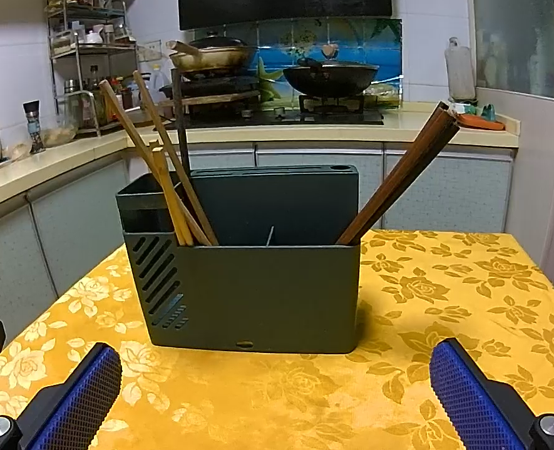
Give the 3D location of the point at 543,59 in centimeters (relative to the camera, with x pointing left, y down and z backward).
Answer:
(-64.0, -40.7, -70.3)

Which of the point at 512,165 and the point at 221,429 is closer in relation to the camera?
the point at 221,429

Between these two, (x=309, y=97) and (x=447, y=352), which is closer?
(x=447, y=352)

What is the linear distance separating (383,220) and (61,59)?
1.332 m

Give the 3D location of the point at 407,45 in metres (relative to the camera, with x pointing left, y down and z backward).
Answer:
(-0.523, -0.724, -1.368)

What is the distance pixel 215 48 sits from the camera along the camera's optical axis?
119.7 centimetres

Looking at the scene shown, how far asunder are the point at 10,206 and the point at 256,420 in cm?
77.6

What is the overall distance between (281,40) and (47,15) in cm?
96.5

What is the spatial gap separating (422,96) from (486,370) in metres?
1.373

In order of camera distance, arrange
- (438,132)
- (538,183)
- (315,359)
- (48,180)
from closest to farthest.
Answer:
(438,132) → (315,359) → (538,183) → (48,180)

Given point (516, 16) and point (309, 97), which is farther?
point (309, 97)

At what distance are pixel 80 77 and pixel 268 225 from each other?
125.8 centimetres

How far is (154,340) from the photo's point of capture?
0.373 meters

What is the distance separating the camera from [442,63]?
4.466 feet

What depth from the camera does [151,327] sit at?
0.366 m

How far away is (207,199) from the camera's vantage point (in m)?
0.352

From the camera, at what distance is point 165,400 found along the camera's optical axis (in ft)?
0.992

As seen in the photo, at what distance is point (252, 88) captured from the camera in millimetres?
1409

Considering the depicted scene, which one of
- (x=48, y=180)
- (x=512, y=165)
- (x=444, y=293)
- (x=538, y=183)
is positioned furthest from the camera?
(x=512, y=165)

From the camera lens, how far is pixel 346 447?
24.8cm

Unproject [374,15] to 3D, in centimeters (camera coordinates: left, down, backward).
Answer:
(-36.1, -78.1, -125.1)

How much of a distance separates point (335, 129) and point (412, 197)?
0.290 m

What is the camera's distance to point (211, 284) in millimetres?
336
